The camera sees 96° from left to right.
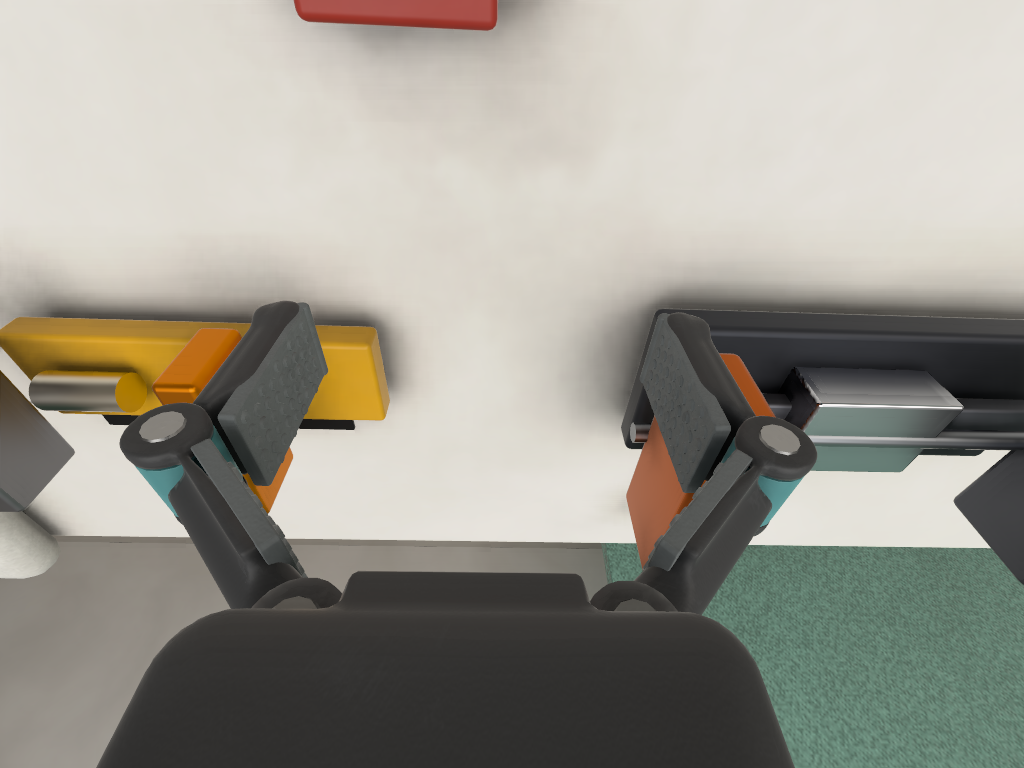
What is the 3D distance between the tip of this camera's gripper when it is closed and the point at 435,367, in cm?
13.8

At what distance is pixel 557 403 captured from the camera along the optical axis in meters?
0.289

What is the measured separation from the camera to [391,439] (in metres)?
0.311

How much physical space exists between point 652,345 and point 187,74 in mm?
197

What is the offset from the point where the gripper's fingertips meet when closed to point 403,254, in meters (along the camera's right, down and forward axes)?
(-0.045, -0.049, 0.085)

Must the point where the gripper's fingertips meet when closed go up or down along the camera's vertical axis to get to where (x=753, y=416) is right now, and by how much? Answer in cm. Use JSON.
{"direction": "down", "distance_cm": 2.0}

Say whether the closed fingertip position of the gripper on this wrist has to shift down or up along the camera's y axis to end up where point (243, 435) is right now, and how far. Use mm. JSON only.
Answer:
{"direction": "down", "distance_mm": 24}

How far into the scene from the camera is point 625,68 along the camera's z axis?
0.561 feet

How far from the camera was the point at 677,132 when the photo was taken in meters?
0.186

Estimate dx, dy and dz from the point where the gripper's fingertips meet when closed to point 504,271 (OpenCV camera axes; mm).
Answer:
(4, -43, 91)

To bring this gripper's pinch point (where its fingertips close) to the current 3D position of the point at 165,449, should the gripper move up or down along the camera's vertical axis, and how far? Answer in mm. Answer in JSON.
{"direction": "down", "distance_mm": 25}

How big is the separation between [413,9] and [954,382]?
30.0 cm

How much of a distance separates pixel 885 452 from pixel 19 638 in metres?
2.229

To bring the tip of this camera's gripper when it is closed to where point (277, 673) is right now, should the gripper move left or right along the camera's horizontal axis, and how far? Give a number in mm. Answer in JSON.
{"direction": "left", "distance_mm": 17}

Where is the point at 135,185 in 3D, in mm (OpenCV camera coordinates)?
(-163, -86, 198)

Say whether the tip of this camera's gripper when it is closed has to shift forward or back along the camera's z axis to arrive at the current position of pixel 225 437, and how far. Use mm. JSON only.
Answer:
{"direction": "back", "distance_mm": 34}

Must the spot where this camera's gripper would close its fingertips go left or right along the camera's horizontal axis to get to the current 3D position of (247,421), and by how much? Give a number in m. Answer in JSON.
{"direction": "left", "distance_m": 0.048}

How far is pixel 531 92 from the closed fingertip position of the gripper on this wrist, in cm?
10.8

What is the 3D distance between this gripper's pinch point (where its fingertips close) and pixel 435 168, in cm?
10.1

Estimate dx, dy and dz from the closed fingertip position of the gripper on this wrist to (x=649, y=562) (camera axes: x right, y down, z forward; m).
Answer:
(0.032, 0.044, -0.054)
